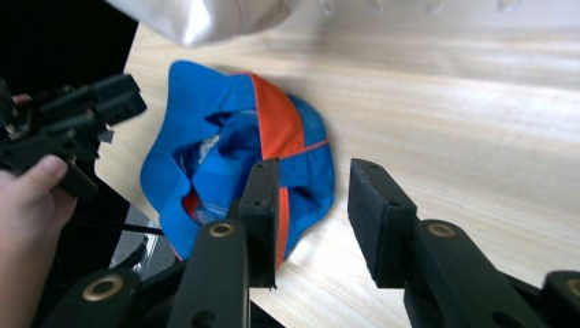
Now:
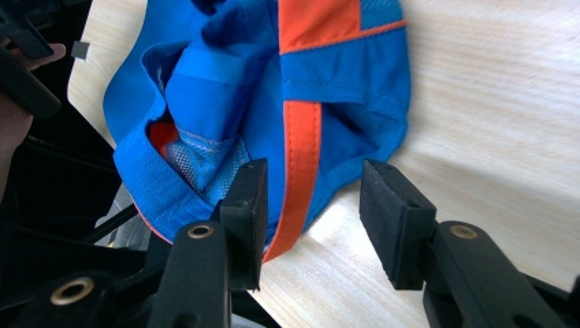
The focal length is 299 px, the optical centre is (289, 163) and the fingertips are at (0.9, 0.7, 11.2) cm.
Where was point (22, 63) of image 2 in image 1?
[77, 167]
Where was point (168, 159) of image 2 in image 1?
[196, 220]
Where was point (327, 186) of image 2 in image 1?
[296, 230]
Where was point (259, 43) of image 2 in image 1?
[249, 148]
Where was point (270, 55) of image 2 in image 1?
[256, 155]
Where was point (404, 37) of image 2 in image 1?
[328, 148]
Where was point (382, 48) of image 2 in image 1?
[316, 156]
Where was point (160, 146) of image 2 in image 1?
[190, 212]
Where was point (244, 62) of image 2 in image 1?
[242, 162]
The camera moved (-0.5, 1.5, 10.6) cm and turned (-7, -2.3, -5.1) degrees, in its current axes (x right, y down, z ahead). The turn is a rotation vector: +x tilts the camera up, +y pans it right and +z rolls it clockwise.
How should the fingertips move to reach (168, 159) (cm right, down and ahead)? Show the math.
In image 1: (196, 220)
Lens distortion: small
With the camera's turn undone = (196, 220) rotated by (7, 2.3, 5.1) degrees = (207, 175)
Parallax in x = 207 - 168 = 39 px
Pixels from centre = 207 - 289 = -82 px
Depth = (focal length × move right - pixels from centre × move ahead) / parallax = (299 × (-0.5) - (-82) × 10.6) / 39 = (-149.5 - (-869.2)) / 39 = 719.7 / 39 = 18.5 cm
Right of the camera = (x - centre x) × depth / focal length = (168 - 289) × 18.5 / 299 = -7.5 cm
Down from the camera = (y - centre y) × depth / focal length = (159 - 163) × 18.5 / 299 = -0.2 cm
Offset = (right, down, depth) - fingertips = (-7.5, -0.2, 18.5) - (0.9, 0.7, 11.2) = (-8.4, -0.9, 7.3) cm
Between the fingers? no
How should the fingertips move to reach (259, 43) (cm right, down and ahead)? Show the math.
In image 1: (249, 148)
Lens distortion: small
With the camera's turn undone = (249, 148) rotated by (7, 2.3, 5.1) degrees = (264, 108)
Parallax in y = 108 - 43 = 65 px
Pixels from centre = 108 - 163 = -55 px
Depth = (focal length × move down - pixels from centre × move ahead) / parallax = (299 × 1.5 - (-55) × 10.6) / 65 = (448.5 - (-583)) / 65 = 1031.5 / 65 = 15.9 cm
Right of the camera = (x - centre x) × depth / focal length = (259 - 289) × 15.9 / 299 = -1.6 cm
Down from the camera = (y - centre y) × depth / focal length = (43 - 163) × 15.9 / 299 = -6.4 cm
Offset = (right, down, depth) - fingertips = (-1.6, -6.4, 15.9) - (0.9, 0.7, 11.2) = (-2.5, -7.1, 4.7) cm
Between the fingers? no
